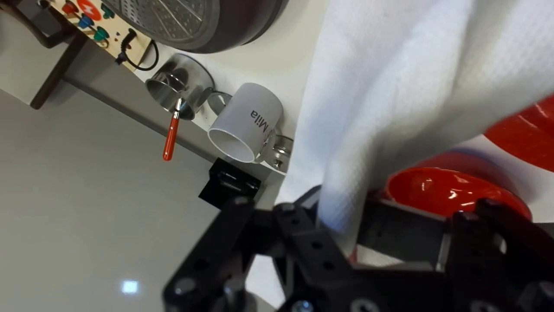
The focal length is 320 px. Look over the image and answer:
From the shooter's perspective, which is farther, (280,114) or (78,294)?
(78,294)

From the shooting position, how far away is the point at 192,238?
4.532 ft

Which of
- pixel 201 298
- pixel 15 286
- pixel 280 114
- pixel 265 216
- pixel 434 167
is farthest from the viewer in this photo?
pixel 15 286

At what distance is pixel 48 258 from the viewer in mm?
1190

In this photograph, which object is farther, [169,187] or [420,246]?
[169,187]

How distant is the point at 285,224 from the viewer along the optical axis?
114mm

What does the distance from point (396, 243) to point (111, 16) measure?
0.549 meters

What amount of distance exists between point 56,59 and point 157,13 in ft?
3.992

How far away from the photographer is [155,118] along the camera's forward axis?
1.465 metres

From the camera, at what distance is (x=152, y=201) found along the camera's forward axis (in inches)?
53.85

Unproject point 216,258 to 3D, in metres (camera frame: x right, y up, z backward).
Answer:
(-0.018, -0.031, -0.096)

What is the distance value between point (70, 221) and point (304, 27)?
128.0cm

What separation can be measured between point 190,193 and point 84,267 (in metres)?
0.486

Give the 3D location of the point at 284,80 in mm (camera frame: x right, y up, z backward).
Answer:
(11, 109, -457)

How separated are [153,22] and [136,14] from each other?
0.021m

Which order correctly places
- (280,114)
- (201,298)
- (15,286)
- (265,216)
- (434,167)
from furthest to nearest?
(15,286), (280,114), (434,167), (265,216), (201,298)

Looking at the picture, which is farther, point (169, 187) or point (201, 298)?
point (169, 187)

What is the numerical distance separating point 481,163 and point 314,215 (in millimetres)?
345

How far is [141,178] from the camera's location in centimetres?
137.8

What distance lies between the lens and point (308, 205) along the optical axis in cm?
13.8

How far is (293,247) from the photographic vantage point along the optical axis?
0.099 metres

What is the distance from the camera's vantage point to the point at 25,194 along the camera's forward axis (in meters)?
1.220

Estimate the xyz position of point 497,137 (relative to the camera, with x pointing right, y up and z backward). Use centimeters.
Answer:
(22.4, 1.9, -32.1)
